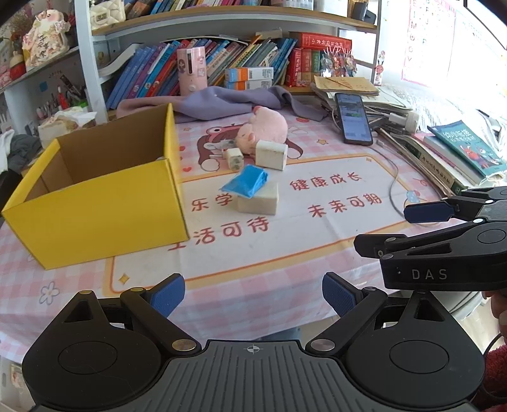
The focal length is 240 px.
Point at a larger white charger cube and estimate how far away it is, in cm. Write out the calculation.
Location: (272, 154)
Endpoints: (255, 152), (287, 158)
Span in pixels = sqrt((287 - 255)^2 + (158 - 152)^2) = 33 px
Real span ≈ 5.5 cm
Depth = focal length * real span / span in pixels = 240 * 5.5 / 33 = 40.0 cm
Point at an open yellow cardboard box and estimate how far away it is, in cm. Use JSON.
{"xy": [105, 203], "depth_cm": 21.4}
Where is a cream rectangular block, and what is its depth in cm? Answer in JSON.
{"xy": [258, 200], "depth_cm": 31.3}
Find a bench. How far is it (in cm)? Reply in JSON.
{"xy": [285, 285], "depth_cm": 25.1}
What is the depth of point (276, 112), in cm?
42.6
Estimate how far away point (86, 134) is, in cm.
32.8
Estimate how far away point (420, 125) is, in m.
0.458
